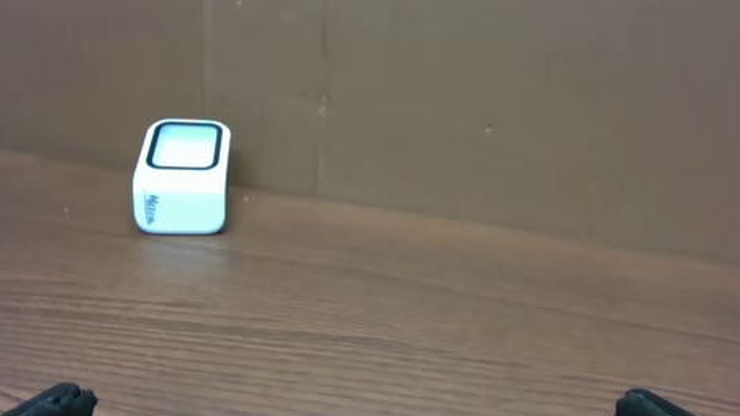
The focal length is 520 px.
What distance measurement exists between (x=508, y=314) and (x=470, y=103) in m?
0.244

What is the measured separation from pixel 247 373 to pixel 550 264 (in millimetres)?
340

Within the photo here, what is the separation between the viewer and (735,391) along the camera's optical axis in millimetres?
389

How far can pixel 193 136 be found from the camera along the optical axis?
1.853 feet

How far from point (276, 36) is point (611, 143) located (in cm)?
38.9

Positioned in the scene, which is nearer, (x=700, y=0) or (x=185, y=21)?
(x=700, y=0)

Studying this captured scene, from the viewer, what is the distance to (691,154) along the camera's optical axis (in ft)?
1.832

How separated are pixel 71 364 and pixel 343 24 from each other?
16.48 inches

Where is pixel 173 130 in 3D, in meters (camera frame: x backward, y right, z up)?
(-0.569, -0.215, 0.085)

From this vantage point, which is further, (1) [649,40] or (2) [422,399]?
(1) [649,40]

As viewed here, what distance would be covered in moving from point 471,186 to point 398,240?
118 millimetres

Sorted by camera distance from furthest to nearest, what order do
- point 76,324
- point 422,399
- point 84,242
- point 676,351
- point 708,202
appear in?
point 708,202 > point 84,242 > point 676,351 > point 76,324 > point 422,399

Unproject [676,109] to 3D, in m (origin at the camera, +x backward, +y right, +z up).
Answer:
(-0.545, 0.320, 0.103)

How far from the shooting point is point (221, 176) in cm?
52.9

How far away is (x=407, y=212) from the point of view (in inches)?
25.19

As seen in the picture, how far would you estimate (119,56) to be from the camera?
0.636 m

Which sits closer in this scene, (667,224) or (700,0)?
(700,0)

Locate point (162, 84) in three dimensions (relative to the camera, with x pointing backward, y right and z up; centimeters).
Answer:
(-63.7, -25.4, 15.2)

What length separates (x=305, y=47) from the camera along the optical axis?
590 millimetres

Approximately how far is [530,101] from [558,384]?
0.312m

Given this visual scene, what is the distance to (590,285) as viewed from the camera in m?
0.517

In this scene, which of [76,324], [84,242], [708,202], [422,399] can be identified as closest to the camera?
[422,399]

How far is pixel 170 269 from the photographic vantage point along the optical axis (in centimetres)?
46.9
